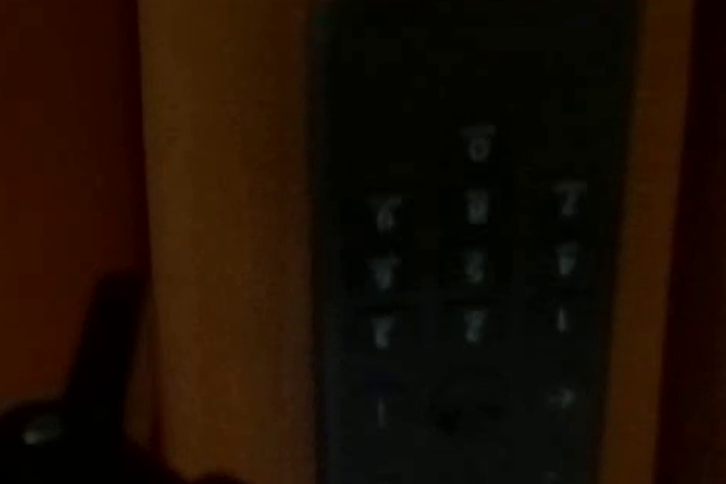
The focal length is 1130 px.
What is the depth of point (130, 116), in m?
0.38
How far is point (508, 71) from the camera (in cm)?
16.9
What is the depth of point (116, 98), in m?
0.38
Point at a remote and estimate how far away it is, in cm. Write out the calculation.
Pixel: (470, 71)
Edge pixels: (314, 265), (615, 265)
Apparent size = 615 − 314 = 301 px
True size ≈ 4.8 cm
Depth = focal length × true size / apparent size = 1130 × 4.8 / 301 = 18.0 cm
